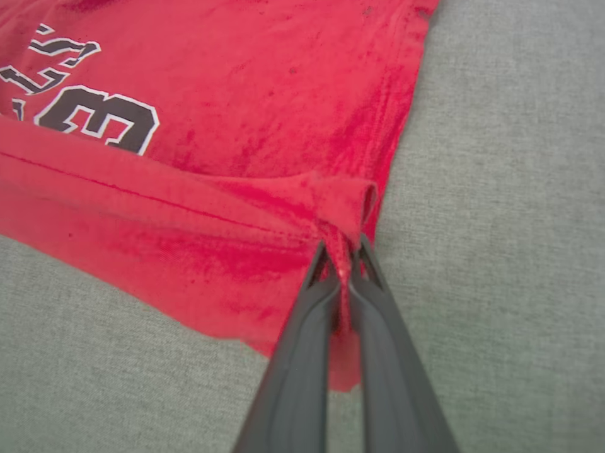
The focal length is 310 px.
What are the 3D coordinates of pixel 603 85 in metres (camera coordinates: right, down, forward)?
(0.165, -0.078, 0.145)

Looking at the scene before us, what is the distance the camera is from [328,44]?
184mm

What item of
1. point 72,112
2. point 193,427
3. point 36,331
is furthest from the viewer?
point 72,112

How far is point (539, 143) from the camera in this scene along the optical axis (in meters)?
0.141

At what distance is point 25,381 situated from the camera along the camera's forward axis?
0.554ft

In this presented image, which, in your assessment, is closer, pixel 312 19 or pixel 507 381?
pixel 507 381

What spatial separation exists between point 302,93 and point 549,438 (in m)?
0.200

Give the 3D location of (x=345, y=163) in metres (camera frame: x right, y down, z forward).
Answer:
(0.022, -0.032, 0.153)

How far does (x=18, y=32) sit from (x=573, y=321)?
1.306ft

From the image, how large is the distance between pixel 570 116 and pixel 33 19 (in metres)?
0.373

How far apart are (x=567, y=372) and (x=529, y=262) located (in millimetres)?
47

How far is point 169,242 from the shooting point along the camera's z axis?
0.166m

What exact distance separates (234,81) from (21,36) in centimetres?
18.5

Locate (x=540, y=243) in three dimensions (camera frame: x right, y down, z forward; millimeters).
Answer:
(108, 8, 127)

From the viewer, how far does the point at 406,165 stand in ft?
0.493

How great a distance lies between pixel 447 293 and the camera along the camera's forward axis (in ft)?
0.428

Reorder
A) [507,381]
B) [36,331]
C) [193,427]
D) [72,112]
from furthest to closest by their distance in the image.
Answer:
[72,112], [36,331], [193,427], [507,381]

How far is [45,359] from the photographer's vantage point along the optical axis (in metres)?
0.168

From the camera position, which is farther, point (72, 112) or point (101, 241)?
point (72, 112)

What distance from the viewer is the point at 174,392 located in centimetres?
14.8

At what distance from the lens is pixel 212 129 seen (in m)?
0.178

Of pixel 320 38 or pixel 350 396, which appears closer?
pixel 350 396

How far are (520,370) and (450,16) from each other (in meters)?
0.202
